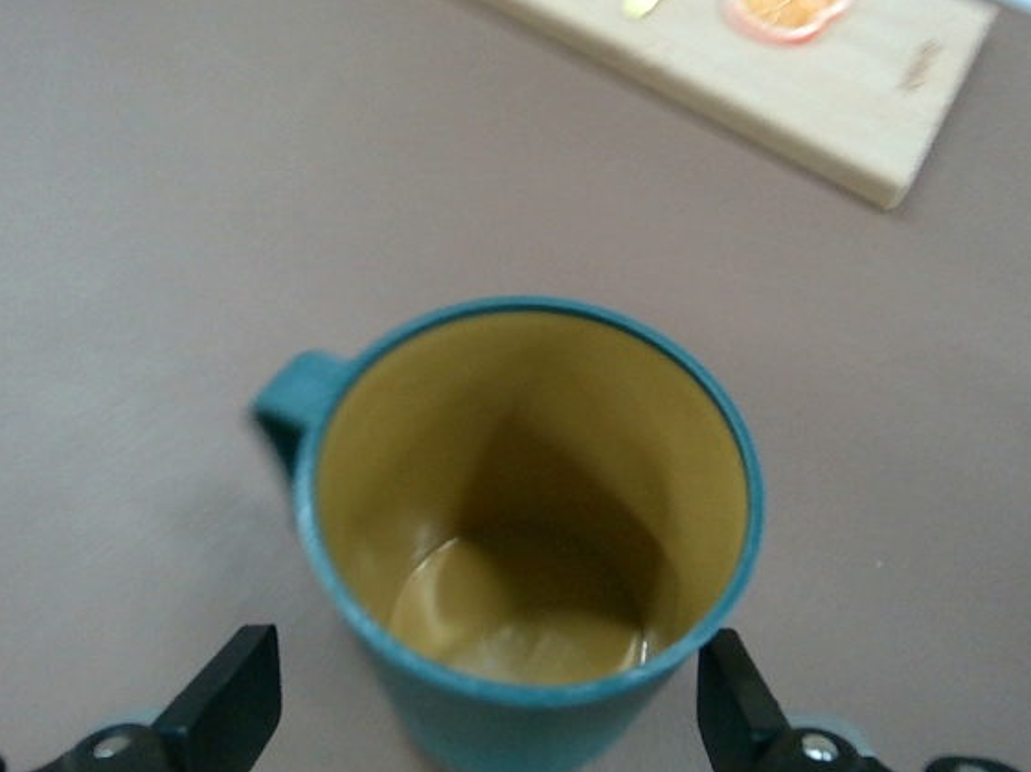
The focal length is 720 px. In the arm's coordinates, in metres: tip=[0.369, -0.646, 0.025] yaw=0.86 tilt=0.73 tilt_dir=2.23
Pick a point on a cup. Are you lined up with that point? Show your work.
Cup: pixel (524, 478)
Spot straight below the gripper: (473, 706)
Offset right in the picture ≈ 0.009 m
Offset up in the picture ≈ 0.051 m
Picture right, in the arm's axes = (cos(yaw), sin(yaw)) = (cos(0.86), sin(0.86)) = (0.652, 0.758)
Picture up, in the arm's axes = (-sin(yaw), cos(yaw)) = (-0.758, 0.652)
Move = offset right × picture right + offset up × picture up = 0.009 × (0.652, 0.758) + 0.051 × (-0.758, 0.652) = (-0.033, 0.040) m
New position = tip + move = (0.369, -0.646) + (-0.033, 0.040) = (0.336, -0.606) m
Distance to move = √((-0.033)² + 0.040²) = 0.052 m
Lined up (within 0.02 m)? 0.052 ≥ 0.02, so no
